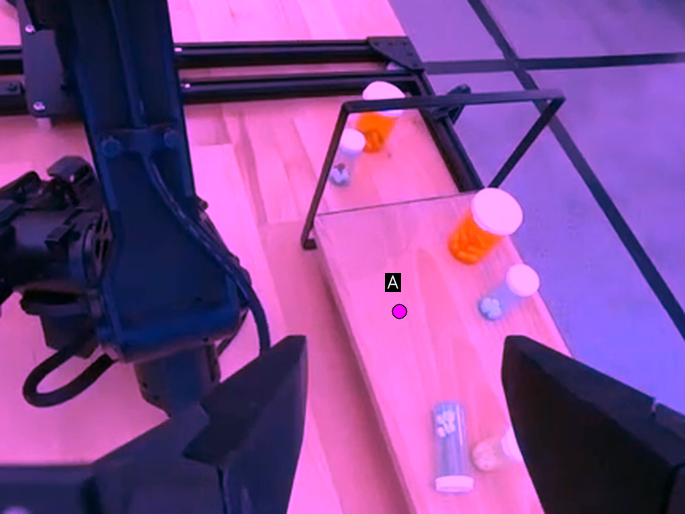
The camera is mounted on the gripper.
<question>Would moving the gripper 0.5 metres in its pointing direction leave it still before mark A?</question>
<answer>No</answer>
